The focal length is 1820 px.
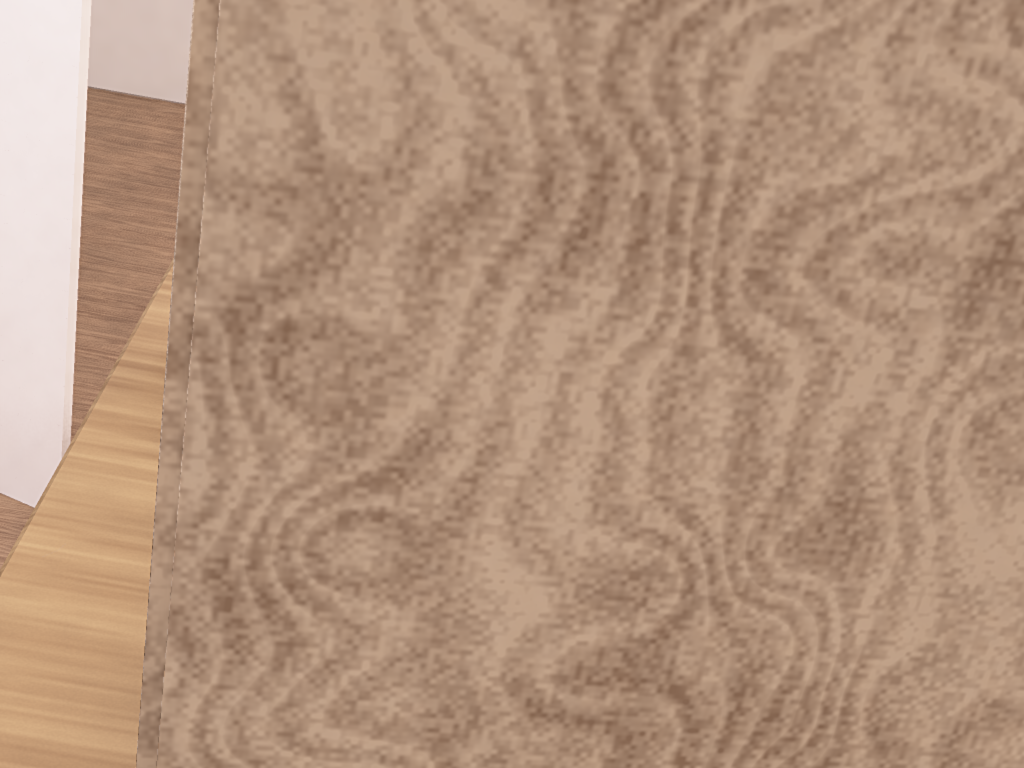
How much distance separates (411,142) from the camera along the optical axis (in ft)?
0.87

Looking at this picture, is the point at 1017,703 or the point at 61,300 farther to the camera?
the point at 61,300

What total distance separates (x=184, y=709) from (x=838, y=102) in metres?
0.15

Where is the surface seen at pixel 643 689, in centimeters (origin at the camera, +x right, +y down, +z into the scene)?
(2.3, 5.4, 32.4)

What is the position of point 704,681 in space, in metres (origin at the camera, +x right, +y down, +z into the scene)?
(0.034, 0.053, 0.325)

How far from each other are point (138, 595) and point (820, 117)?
12.91 inches

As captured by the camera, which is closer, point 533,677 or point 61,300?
point 533,677

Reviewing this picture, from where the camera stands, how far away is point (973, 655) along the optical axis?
1.082 feet

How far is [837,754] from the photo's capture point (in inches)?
13.31

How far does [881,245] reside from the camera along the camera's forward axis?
0.28 metres

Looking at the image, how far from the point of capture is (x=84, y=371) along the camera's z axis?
214.6 cm

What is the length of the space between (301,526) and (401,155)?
0.220ft

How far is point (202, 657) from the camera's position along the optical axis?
308 mm

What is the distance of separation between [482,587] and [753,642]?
5.1 centimetres

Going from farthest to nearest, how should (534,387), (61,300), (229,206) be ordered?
(61,300) → (534,387) → (229,206)

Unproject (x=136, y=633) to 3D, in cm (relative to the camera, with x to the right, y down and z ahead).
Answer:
(-10.8, 7.2, 52.5)

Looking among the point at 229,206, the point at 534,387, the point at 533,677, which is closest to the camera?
the point at 229,206

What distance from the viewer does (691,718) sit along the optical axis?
329mm

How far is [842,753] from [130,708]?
0.23 meters

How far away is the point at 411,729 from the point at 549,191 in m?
0.10

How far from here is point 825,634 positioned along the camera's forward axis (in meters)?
0.32

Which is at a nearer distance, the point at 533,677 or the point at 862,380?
the point at 862,380

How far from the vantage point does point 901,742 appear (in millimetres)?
339
